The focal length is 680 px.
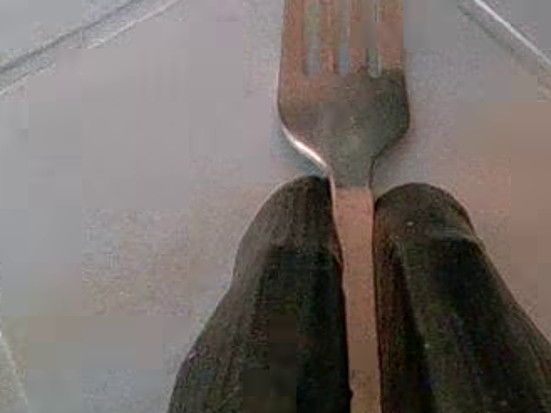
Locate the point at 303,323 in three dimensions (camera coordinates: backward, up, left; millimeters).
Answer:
(-67, -11, -3)

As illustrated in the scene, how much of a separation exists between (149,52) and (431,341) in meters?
0.089

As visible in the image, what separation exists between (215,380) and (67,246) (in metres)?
0.056

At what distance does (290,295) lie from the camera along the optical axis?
7.1cm

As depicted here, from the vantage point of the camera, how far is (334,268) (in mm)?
76

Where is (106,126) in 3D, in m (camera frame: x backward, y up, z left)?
(-0.124, 0.015, 0.031)

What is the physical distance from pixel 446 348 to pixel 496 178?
57 mm

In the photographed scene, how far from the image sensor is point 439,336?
6.4 cm

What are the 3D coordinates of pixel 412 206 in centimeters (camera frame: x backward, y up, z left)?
(-9.0, 0.0, -1.8)

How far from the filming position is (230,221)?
0.366ft

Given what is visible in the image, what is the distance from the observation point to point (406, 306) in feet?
0.226

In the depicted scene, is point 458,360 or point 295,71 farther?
point 295,71

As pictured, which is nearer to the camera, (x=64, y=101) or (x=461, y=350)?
(x=461, y=350)

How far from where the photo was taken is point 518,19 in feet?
0.433

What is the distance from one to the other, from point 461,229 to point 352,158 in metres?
0.037

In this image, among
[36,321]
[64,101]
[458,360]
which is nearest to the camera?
[458,360]

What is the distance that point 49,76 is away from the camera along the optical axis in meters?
0.130

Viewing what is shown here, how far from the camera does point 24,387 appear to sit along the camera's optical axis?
100mm

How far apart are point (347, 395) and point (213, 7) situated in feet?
0.307

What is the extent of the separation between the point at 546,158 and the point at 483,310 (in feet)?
0.192

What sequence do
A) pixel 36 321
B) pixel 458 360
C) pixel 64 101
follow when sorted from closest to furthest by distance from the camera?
pixel 458 360, pixel 36 321, pixel 64 101

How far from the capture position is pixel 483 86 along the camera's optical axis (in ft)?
0.404

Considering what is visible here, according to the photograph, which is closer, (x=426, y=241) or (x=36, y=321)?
(x=426, y=241)
